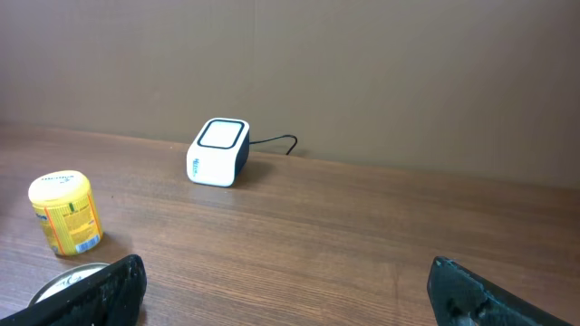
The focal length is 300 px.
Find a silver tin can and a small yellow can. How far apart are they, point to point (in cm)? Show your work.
Silver tin can: at (62, 280), depth ~ 28.1 cm
Small yellow can: at (63, 213), depth ~ 32.9 cm
Offset in the image plane ~ 6.7 cm
Depth offset = 32.9 - 28.1 = 4.8 cm
Straight-line distance = sqrt(offset in the image plane**2 + depth offset**2) = sqrt(6.7**2 + 4.8**2) = 8.2 cm
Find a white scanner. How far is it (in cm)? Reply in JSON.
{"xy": [218, 153], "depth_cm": 50.6}
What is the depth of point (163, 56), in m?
0.639
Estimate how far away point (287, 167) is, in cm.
60.2
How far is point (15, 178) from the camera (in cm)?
51.9
